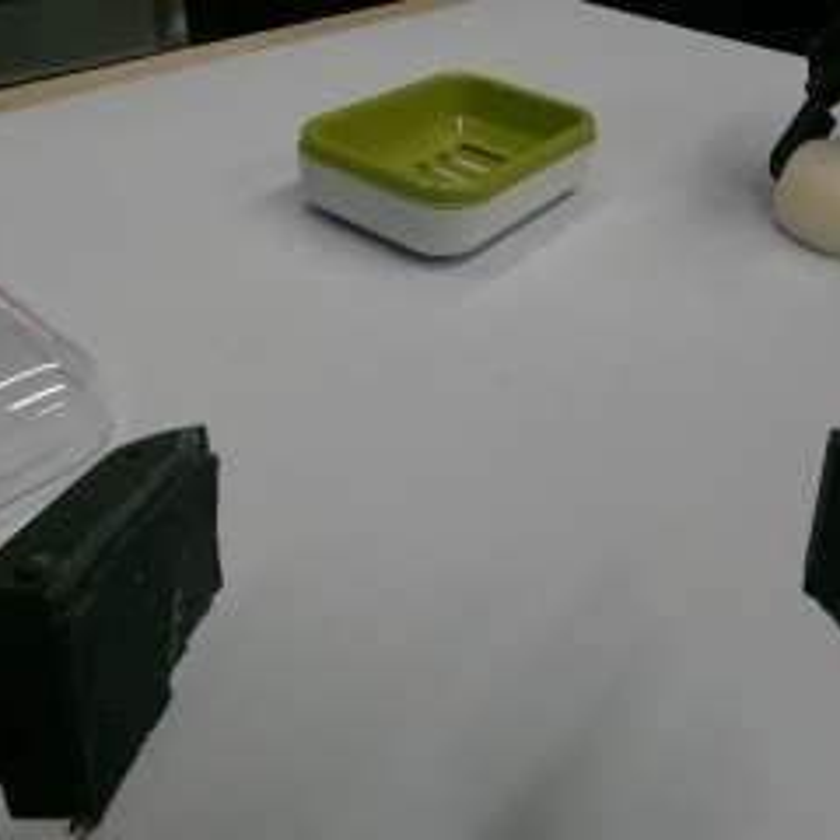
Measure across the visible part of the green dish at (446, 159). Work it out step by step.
Real span ~ 14.2 cm
Edge pixels: (315, 209), (594, 116)
Span in pixels = sqrt((594 - 315)**2 + (209 - 116)**2) = 294 px
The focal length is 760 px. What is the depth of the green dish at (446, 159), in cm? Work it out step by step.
Depth = focal length * real span / span in pixels = 760 * 14.2 / 294 = 36.7 cm
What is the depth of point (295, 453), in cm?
23.9
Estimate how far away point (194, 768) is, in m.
0.167
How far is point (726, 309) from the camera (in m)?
0.323
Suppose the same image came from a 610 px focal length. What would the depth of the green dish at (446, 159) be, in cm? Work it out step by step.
Depth = focal length * real span / span in pixels = 610 * 14.2 / 294 = 29.5 cm
